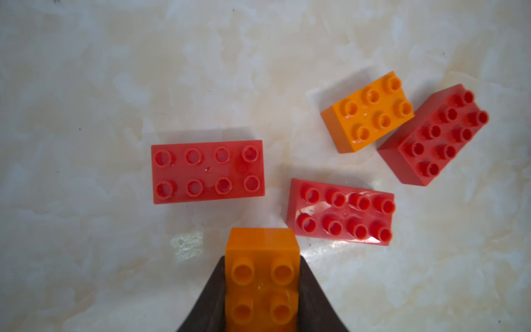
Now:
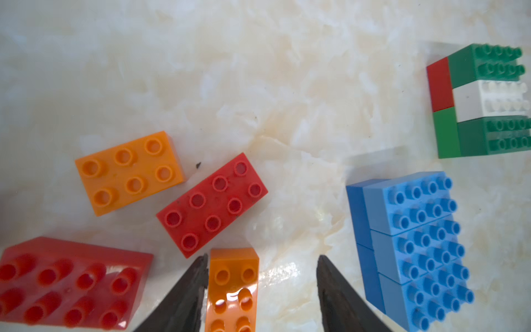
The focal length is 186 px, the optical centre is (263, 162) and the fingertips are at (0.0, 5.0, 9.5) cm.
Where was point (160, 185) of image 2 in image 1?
[399, 119]
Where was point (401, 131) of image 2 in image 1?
out of view
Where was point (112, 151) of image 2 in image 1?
[363, 92]
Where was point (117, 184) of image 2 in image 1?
[368, 122]
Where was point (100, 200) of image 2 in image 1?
[358, 137]
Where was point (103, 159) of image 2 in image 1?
[357, 100]
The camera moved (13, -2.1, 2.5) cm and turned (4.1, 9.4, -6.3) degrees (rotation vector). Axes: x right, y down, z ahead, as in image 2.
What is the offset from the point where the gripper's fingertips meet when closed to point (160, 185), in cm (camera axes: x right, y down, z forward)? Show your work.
Match in image 1: (399, 119)
Lens distortion: small
With the camera's turn undone = (399, 119) rotated by (-4.1, -9.4, 6.3) degrees = (358, 148)
Shift in x = 358 - 160 = 198 px
Pixels from centre = 358 - 263 = 95 px
Depth = (focal length * move right - pixels from centre * move ahead) / shift = (186 * 13 - 95 * 2.5) / 198 = (2418 - 237.5) / 198 = 2180.5 / 198 = 11.0 cm
Right of the camera = (x - centre x) * depth / focal length = (160 - 263) * 11.0 / 186 = -6.1 cm
Down from the camera = (y - centre y) * depth / focal length = (185 - 162) * 11.0 / 186 = 1.4 cm
Offset = (right, down, depth) - fingertips = (-6.1, 1.4, 11.0) - (0.0, 5.0, 9.5) = (-6.1, -3.6, 1.5) cm
Would the fingertips close on that exact spot? no
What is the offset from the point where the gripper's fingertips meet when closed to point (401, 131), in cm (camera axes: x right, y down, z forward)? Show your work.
Match in image 1: out of view, so can't triangulate
Depth ≈ 18.6 cm
Right of the camera ≈ 13.8 cm
Down from the camera ≈ -2.9 cm
Offset = (right, down, depth) - fingertips = (13.8, -2.9, 18.6) - (0.0, 5.0, 9.5) = (13.8, -7.9, 9.1) cm
Would the fingertips close on that exact spot? no
